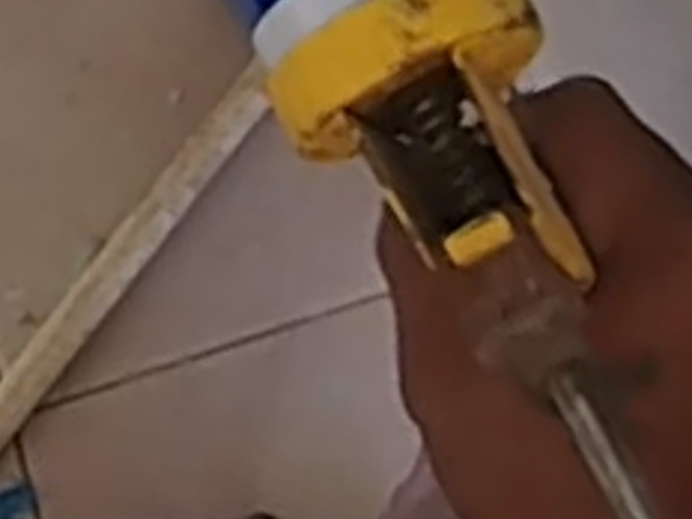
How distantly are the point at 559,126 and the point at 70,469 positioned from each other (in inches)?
21.25

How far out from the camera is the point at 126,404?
33.98 inches

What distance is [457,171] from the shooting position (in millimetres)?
323

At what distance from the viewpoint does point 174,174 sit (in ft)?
2.804

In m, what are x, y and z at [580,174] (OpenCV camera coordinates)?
(0.050, -0.018, 0.364)

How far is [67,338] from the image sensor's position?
84.8cm

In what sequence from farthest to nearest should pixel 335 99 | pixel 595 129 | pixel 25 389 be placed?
pixel 25 389 → pixel 595 129 → pixel 335 99

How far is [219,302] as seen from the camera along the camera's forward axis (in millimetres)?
861

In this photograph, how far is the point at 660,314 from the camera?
0.358 metres

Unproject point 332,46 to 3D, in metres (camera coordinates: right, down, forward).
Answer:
(-0.002, -0.039, 0.312)

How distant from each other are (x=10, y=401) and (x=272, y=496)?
5.36 inches

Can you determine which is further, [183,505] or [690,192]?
[183,505]

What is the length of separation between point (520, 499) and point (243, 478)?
0.486 metres

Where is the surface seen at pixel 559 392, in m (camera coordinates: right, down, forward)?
(0.040, 0.025, 0.320)

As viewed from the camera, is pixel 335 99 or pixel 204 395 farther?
pixel 204 395

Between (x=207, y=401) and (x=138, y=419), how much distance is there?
0.117 ft

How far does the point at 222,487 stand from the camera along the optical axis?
33.29 inches

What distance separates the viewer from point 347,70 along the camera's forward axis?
1.017 ft

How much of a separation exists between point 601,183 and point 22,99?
0.567 m

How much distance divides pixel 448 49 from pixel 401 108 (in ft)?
0.070

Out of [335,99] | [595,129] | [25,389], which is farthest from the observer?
[25,389]

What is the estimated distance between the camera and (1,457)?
853 mm

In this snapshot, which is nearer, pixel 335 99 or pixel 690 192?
pixel 335 99
